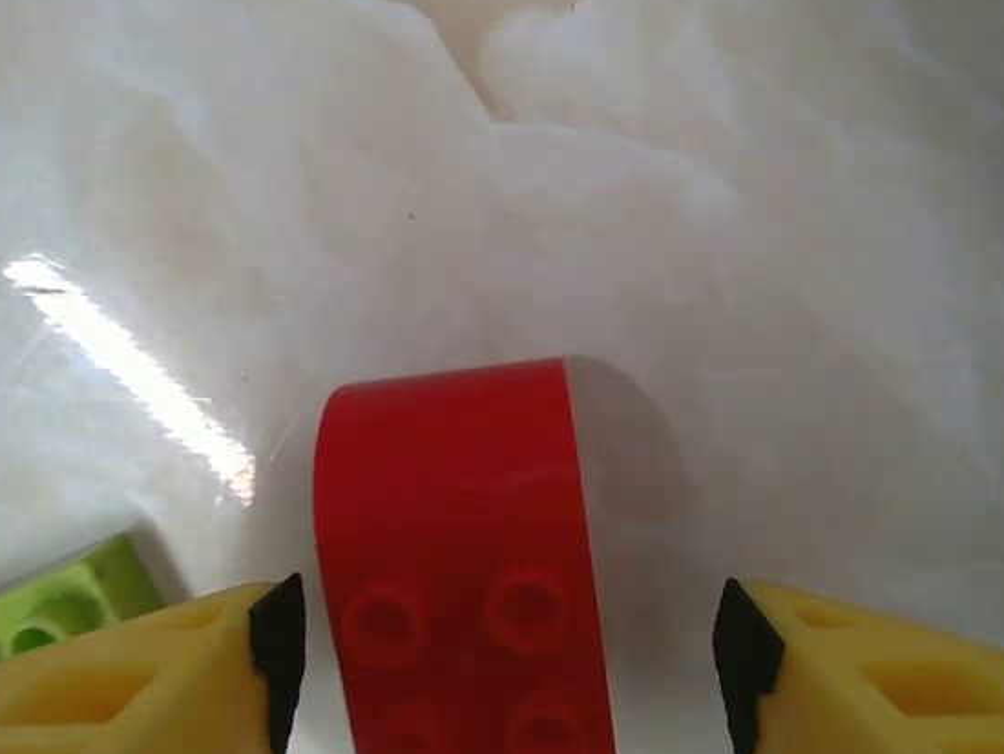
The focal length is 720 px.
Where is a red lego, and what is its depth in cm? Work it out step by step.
Pixel: (449, 502)
Endpoints: (326, 598), (590, 564)
Span in the image = sqrt((590 - 326)**2 + (598 - 564)**2) = 266 px
Physical span ~ 2.9 cm
Distance = focal length * physical span / span in the image = 720 * 2.9 / 266 = 7.8 cm
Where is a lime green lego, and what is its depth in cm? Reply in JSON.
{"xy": [99, 586], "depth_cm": 9.6}
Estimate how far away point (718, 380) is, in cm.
9.8
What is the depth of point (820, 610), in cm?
8.0
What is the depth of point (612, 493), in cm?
10.0
